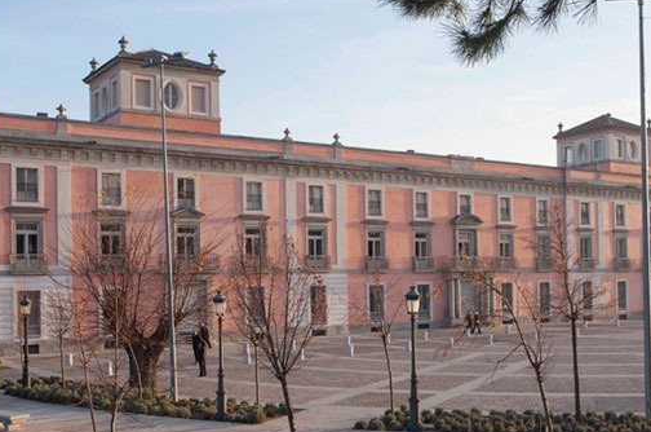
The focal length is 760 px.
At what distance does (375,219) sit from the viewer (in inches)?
1801

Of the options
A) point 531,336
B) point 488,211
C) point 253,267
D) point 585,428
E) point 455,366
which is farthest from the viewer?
point 488,211

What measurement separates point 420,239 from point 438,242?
131 centimetres

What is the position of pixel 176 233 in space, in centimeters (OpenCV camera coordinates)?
(-739, 90, 3851)

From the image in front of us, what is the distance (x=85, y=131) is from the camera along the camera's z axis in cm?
3755

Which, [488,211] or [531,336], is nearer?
[531,336]

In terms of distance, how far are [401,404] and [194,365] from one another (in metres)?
13.6

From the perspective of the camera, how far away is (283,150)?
43.0m

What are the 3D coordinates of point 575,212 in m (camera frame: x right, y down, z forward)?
(18.08, -0.25, 53.95)

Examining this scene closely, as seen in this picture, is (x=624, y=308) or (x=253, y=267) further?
(x=624, y=308)

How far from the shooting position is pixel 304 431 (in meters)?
15.6

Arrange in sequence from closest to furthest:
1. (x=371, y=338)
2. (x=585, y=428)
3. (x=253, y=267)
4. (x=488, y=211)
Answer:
1. (x=585, y=428)
2. (x=253, y=267)
3. (x=371, y=338)
4. (x=488, y=211)

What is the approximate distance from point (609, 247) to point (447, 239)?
15.1m

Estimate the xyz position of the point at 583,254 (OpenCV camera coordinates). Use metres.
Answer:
(18.88, 2.77, 54.45)

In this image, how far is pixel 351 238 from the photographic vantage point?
44856mm

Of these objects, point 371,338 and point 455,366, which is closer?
point 455,366

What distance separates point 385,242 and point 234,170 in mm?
10644

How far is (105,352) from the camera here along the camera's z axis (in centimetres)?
3481

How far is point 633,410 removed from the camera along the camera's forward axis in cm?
1716

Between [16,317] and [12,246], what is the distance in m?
3.19

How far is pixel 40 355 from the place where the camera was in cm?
3466

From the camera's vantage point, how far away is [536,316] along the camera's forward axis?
13037mm

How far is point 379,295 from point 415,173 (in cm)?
2315
